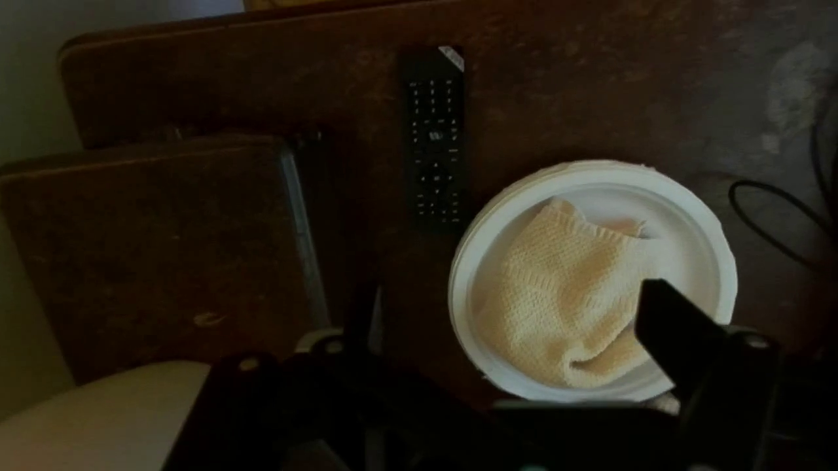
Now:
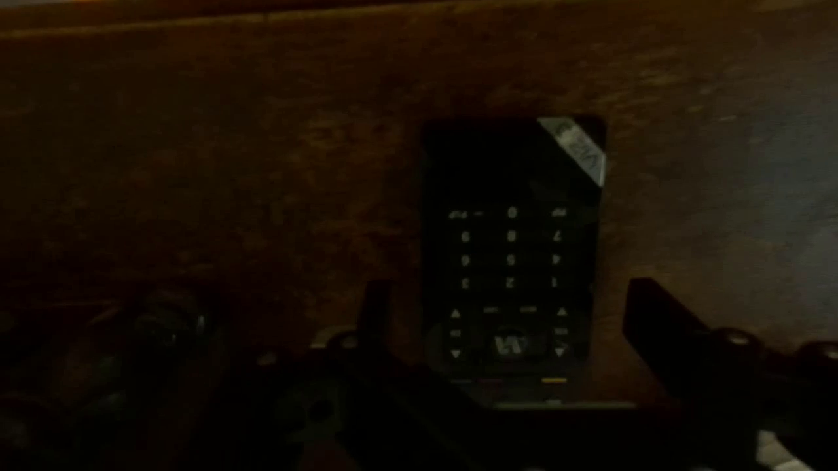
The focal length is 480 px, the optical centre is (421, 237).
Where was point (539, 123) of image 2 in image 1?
[439, 49]
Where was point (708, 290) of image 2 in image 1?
[523, 118]
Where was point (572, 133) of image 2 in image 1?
[450, 52]
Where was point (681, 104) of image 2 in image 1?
[502, 39]
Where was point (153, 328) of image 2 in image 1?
[306, 131]
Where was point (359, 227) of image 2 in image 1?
[379, 96]
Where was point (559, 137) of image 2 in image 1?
[446, 54]
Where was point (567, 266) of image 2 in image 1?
[454, 103]
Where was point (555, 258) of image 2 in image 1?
[449, 100]
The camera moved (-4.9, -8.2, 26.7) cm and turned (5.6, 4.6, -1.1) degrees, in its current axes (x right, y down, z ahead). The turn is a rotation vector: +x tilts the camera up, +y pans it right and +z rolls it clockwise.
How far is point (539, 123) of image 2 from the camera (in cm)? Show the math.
Same point in image 1: (439, 49)
Lens distortion: small
Without the rotation = (439, 49) rotated by (-5.6, -4.6, 1.1) degrees = (404, 101)
Shift in x = 404 - 539 = -135 px
Pixels from centre = 404 - 421 = -17 px
Depth = (focal length · move right - pixels from centre · move ahead) / shift = (480 · (-4.9) - (-17) · 26.7) / (-135) = (-2352 - (-453.9)) / (-135) = -1898.1 / (-135) = 14.1 cm
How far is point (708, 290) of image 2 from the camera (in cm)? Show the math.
Same point in image 1: (523, 118)
Lens distortion: small
Without the rotation = (523, 118) rotated by (-5.6, -4.6, 1.1) degrees = (484, 170)
Shift in x = 484 - 708 = -224 px
Pixels from centre = 484 - 421 = 63 px
Depth = (focal length · move right - pixels from centre · move ahead) / shift = (480 · (-4.9) - 63 · 26.7) / (-224) = (-2352 - 1682.1) / (-224) = -4034.1 / (-224) = 18.0 cm
